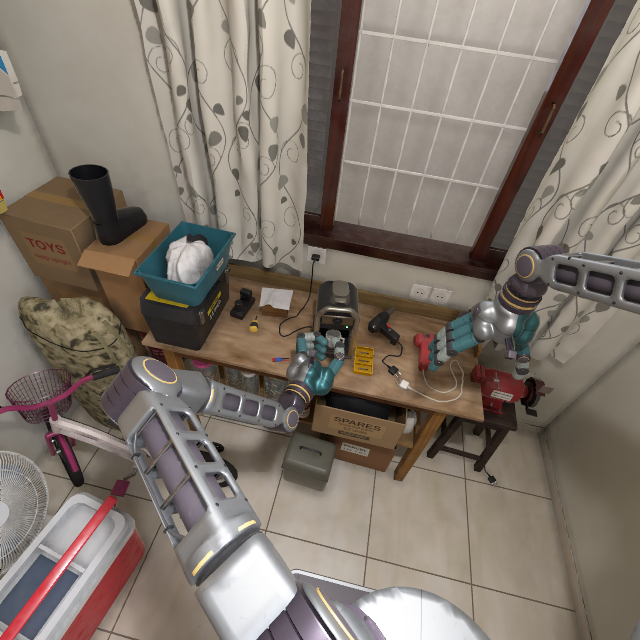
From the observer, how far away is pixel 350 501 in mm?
1888

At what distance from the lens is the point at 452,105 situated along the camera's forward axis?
253.5 cm

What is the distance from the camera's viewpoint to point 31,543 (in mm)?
1329

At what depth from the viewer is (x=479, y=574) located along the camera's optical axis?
1.721 metres

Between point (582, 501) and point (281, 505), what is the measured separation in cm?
142.5

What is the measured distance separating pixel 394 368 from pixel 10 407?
1.383 meters

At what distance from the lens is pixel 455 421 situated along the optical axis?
5.978 feet

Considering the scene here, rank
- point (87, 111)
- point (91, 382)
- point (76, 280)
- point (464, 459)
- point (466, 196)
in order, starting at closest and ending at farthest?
point (87, 111) < point (76, 280) < point (91, 382) < point (464, 459) < point (466, 196)

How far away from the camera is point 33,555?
51.99 inches

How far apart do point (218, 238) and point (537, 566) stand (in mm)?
2071

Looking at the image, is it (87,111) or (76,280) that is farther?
(76,280)

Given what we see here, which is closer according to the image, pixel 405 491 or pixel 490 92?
pixel 405 491

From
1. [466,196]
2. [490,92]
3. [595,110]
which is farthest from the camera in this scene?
[466,196]

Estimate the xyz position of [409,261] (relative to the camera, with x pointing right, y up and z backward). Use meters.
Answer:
(0.370, 0.242, -1.554)

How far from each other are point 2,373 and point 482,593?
2.287 m

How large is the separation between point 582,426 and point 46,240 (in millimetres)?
2518

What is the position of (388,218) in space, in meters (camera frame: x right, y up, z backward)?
(0.587, 0.870, -3.220)

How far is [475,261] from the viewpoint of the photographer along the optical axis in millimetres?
1532

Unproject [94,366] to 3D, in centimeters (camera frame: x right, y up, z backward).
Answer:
(-95.0, -19.6, -158.2)

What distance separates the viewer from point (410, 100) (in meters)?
2.564

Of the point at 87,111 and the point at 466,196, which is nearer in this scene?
the point at 87,111

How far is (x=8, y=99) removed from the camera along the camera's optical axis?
113.8 cm

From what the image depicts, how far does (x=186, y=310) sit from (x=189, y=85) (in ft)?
2.411
